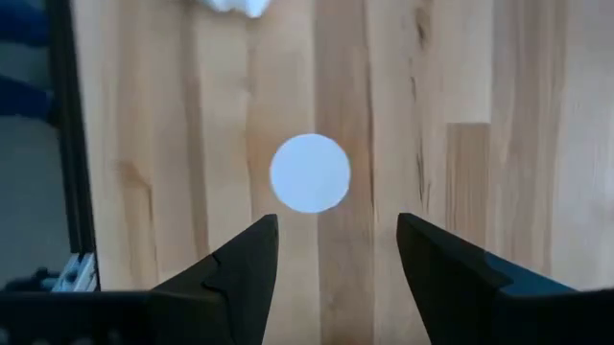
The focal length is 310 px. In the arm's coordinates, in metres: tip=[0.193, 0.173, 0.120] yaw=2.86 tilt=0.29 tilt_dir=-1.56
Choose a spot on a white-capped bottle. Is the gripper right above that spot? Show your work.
White-capped bottle: at (309, 172)
Spot straight below the gripper: (341, 197)
Error right in the image ≈ -0.018 m
Error up in the image ≈ 0.015 m
Image right, in the arm's axes = (cos(yaw), sin(yaw)) = (cos(2.86), sin(2.86)) = (-0.961, 0.278)
Image up, in the arm's axes = (-sin(yaw), cos(yaw)) = (-0.278, -0.961)
Move = error right * image right + error up * image up = -0.018 * (-0.961, 0.278) + 0.015 * (-0.278, -0.961) = (0.013, -0.019) m
New position = tip + move = (0.193, 0.173) + (0.013, -0.019) = (0.206, 0.154) m
Distance to move = sqrt(0.013^2 + (-0.019)^2) = 0.023 m
Lined up (within 0.02 m)? 0.023 >= 0.02, so no
